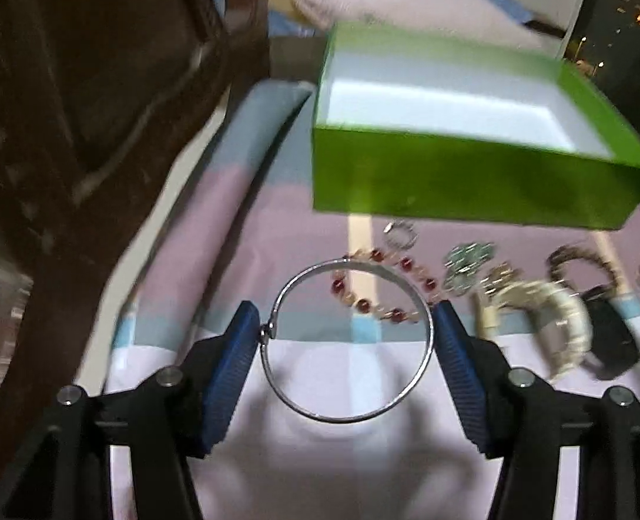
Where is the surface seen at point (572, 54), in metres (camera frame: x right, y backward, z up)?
(0.875, -0.874, 0.688)

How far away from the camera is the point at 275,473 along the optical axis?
0.491 ft

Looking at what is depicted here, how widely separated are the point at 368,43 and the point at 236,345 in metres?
0.344

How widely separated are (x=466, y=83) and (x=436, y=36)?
2.61 inches

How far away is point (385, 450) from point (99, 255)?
0.155 meters

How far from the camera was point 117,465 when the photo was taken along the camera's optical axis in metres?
0.116

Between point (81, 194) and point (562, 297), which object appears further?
point (562, 297)

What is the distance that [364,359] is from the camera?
0.187m

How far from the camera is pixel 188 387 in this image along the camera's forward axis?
0.074m

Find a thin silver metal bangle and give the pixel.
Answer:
(347, 340)

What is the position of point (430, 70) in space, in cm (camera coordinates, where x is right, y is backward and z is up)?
(11.9, -34.0, 20.4)

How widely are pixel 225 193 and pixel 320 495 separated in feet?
0.574

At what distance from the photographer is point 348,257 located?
0.221m

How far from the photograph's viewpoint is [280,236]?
0.235 meters

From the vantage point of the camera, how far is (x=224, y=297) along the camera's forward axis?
0.669ft

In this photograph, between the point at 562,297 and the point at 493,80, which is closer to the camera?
the point at 562,297

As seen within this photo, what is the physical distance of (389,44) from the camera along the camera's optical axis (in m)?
0.322

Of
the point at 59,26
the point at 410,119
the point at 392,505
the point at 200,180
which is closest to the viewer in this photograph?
the point at 59,26
